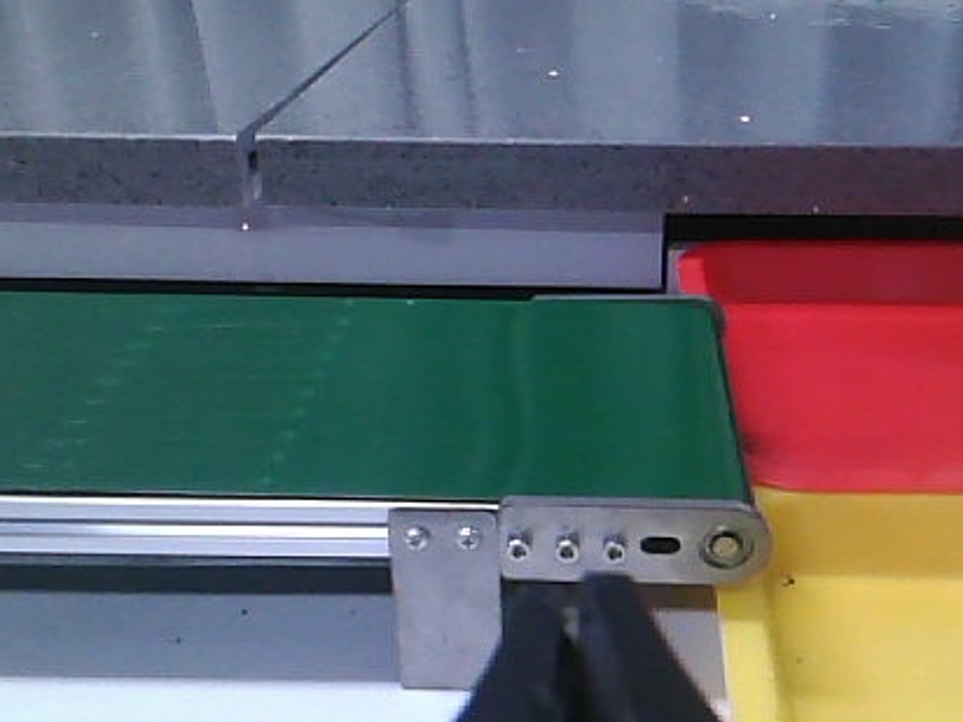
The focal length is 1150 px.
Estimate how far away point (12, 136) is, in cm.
61.3
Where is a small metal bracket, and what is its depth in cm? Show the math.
Position in the image: (445, 547)
Endpoints: (396, 598), (499, 598)
Apparent size = 499 − 396 = 103 px
Real size ≈ 3.2 cm
Depth = focal length × real size ÷ apparent size = 1150 × 3.2 ÷ 103 = 35.7 cm
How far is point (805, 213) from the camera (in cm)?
60.4
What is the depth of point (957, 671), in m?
0.371
